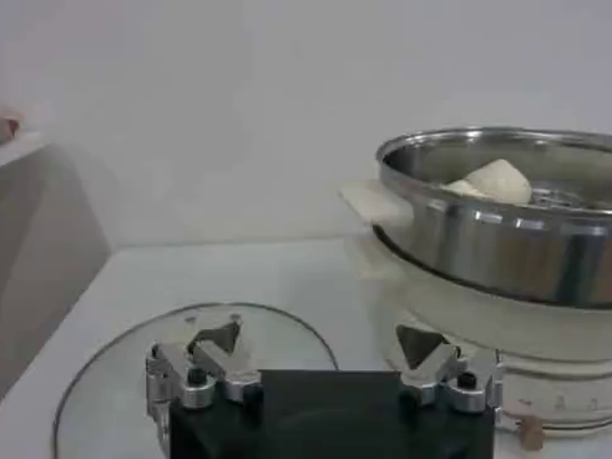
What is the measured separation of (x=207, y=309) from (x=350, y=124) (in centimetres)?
36.0

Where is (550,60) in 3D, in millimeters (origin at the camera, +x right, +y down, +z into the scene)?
(370, -256, 625)

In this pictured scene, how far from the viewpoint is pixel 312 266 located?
2.147 ft

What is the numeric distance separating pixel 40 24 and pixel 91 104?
0.398 feet

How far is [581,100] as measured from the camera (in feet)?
2.140

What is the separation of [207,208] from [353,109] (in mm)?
297

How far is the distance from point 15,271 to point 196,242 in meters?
0.349

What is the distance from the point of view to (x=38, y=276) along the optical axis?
760 millimetres

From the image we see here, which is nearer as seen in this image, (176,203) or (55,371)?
(55,371)

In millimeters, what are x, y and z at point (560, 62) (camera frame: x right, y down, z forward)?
(387, -253, 627)

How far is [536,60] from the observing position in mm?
625

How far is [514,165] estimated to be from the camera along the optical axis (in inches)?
19.56

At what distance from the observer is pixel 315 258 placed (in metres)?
0.675

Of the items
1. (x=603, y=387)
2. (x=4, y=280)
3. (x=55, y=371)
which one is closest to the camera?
(x=603, y=387)

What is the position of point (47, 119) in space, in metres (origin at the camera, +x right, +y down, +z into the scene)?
(-0.407, -0.174, 0.638)

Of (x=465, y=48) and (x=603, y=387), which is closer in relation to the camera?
(x=603, y=387)

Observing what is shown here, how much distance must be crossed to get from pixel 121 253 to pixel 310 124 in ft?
1.304

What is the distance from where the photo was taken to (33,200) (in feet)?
2.280

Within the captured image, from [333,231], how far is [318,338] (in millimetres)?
279

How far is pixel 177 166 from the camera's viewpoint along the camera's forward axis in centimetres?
67.8

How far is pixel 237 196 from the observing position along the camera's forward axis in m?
0.704

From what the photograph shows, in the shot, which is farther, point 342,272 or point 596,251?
point 342,272

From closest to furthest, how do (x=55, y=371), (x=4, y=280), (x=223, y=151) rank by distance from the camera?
(x=55, y=371) < (x=223, y=151) < (x=4, y=280)
